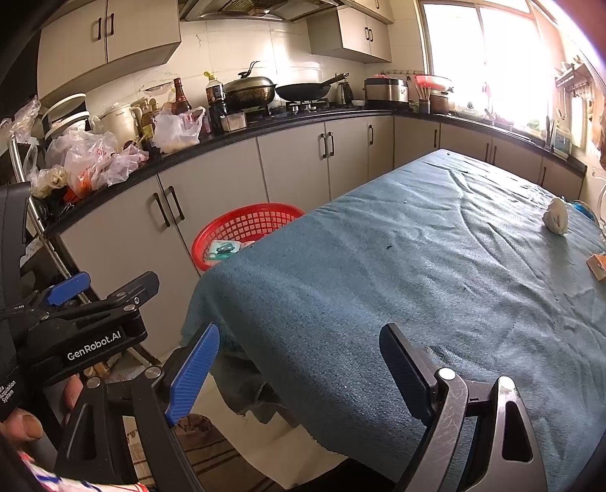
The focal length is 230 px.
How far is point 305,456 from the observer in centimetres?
53.8

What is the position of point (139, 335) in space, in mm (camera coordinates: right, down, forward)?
(-90, 42, 104)

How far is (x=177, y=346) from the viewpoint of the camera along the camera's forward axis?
0.92 meters

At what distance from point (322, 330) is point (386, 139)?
163.1 centimetres

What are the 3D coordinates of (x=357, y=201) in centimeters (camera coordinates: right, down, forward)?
(7.5, -7.6, 28.6)

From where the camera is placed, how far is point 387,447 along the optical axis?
0.09 m

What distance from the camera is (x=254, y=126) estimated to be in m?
0.76

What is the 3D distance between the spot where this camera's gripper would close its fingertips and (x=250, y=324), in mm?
51

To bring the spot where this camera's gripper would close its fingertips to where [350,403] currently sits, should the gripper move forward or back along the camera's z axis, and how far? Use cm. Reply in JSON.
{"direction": "back", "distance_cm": 2.1}

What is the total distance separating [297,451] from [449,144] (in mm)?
1789

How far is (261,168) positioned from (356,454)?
925mm

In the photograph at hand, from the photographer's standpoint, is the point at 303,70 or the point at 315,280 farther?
the point at 303,70

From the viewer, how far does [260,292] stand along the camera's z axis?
0.595 ft

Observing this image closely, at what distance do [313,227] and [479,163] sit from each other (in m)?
0.57

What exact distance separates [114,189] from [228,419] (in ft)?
2.77

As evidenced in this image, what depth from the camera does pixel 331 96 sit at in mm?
1519

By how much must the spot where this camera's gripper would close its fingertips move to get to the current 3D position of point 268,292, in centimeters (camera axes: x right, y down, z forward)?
(-2.5, -1.2, 5.1)

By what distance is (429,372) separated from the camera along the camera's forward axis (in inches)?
2.73

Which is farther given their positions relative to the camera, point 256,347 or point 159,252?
point 159,252

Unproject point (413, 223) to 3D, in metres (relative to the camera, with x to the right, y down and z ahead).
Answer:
(0.132, -0.043, 0.241)

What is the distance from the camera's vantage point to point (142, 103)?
605 mm

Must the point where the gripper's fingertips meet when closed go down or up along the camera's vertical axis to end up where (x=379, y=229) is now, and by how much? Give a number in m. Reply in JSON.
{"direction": "up", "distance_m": 0.071}

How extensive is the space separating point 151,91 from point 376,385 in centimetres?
138.3

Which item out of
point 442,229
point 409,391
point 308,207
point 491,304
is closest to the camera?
point 409,391

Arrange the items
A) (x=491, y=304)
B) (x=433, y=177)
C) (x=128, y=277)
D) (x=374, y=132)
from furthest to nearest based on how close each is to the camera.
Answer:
(x=374, y=132)
(x=128, y=277)
(x=433, y=177)
(x=491, y=304)

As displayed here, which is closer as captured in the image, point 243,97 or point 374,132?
point 243,97

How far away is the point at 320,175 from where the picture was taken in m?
1.11
